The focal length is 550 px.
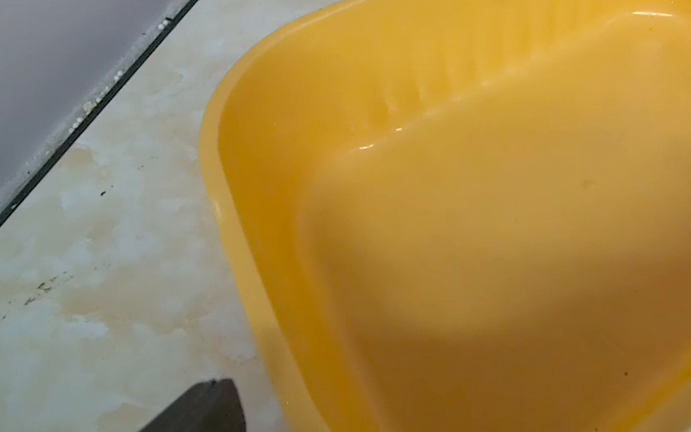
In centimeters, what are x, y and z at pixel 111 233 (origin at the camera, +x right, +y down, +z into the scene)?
(-8.4, 0.3, 23.8)

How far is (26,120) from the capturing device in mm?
339

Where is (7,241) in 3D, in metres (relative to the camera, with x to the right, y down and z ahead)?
(-0.120, 0.005, 0.245)

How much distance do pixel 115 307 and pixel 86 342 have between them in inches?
0.49

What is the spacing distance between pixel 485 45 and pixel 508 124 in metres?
0.036

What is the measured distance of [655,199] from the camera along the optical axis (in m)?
0.194

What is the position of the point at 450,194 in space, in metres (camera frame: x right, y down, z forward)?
(0.042, -0.008, 0.214)

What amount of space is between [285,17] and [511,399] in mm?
213

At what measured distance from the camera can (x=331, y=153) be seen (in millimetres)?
228

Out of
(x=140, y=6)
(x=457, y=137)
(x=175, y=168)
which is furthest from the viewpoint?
(x=140, y=6)

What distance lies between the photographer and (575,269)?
7.40 inches

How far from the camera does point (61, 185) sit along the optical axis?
0.842 feet

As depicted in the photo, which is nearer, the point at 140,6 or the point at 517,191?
the point at 517,191

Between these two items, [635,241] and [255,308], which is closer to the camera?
[255,308]

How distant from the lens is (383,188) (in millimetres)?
222

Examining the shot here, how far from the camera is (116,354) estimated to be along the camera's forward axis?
211 mm

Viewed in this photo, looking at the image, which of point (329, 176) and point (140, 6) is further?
point (140, 6)

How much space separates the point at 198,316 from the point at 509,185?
118 mm

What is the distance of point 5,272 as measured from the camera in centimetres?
23.8

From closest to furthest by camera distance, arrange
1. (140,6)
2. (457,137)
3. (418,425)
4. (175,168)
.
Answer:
(418,425)
(457,137)
(175,168)
(140,6)

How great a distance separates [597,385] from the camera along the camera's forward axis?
169 mm

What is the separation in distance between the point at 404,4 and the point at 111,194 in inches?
5.40

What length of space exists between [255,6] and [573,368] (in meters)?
0.235
